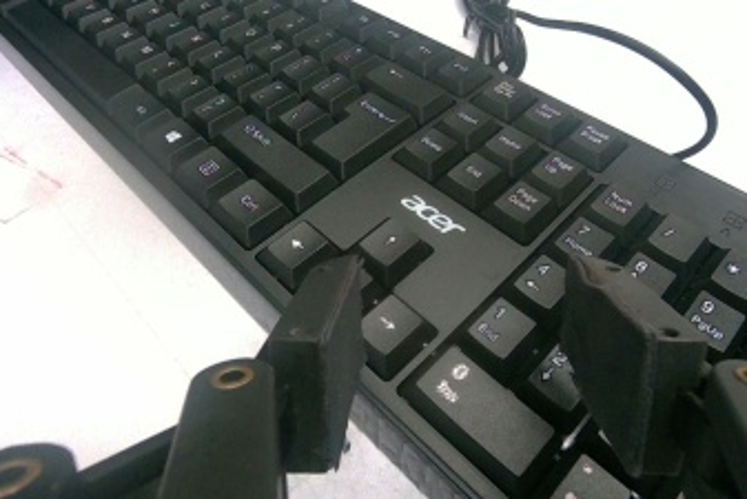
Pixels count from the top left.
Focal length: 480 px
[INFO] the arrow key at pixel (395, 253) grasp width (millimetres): 17
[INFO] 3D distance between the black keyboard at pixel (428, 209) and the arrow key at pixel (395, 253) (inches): 0.9
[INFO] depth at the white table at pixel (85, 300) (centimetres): 15.2
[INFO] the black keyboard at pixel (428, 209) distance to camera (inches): 5.9
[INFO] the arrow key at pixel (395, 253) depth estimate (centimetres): 13.8
